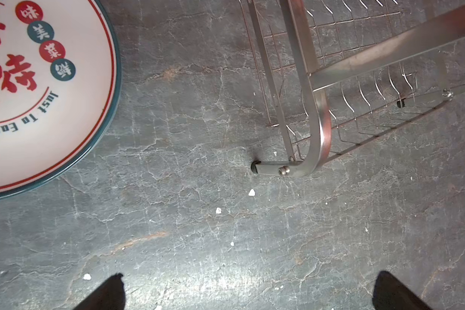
Is the dish rack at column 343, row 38 at a distance of less than 20 centimeters from the tips of the gripper fingers?
A: Yes
B: No
B
Would the jaws have to travel up or down in the wrist-cam image to be aimed directly at the lettered plate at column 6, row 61?
A: up
B: down
A
How much left-right adjustment before the fingers are lined up with the lettered plate?
A: left by 20 centimeters
B: right by 20 centimeters
A
How much does the wrist need to advance for the fingertips to be even with the lettered plate?
A: 15 centimeters
B: 24 centimeters
C: 6 centimeters
D: 9 centimeters
A
